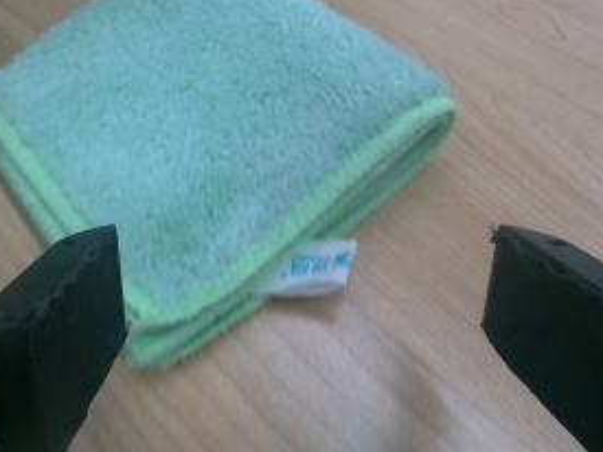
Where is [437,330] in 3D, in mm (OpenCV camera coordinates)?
(38, 30, 139)

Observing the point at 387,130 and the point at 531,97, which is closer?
the point at 387,130

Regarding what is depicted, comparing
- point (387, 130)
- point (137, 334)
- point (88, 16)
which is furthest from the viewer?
point (88, 16)

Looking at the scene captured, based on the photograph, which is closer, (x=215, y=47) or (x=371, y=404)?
(x=371, y=404)

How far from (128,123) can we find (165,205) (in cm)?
3.5

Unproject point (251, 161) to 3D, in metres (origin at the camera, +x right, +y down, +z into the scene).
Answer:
(-0.015, -0.020, 0.143)

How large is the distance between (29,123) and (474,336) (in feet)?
0.511

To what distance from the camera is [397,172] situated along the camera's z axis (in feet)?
0.515

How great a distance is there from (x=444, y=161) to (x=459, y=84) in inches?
1.57

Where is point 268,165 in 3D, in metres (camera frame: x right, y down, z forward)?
(-0.010, -0.018, 0.142)

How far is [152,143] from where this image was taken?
148 mm

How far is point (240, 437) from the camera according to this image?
0.123 meters

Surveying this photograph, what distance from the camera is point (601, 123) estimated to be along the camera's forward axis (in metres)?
0.182

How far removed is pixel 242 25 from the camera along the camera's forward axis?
0.537ft

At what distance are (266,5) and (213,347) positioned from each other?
0.118 metres

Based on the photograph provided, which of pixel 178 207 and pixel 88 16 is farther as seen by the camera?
pixel 88 16

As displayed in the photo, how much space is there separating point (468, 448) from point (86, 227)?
4.54 inches

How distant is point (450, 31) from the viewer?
0.207m

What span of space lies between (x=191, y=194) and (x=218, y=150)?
1.7 cm

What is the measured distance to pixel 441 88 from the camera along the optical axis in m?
0.153

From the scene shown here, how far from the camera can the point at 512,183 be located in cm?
16.7

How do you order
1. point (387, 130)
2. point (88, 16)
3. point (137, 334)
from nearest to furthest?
point (137, 334) → point (387, 130) → point (88, 16)

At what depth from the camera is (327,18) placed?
0.164 m
